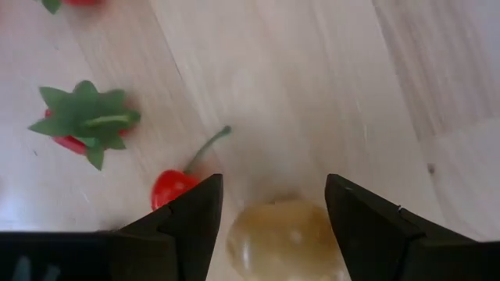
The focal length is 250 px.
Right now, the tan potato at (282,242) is 3 centimetres from the gripper tips.
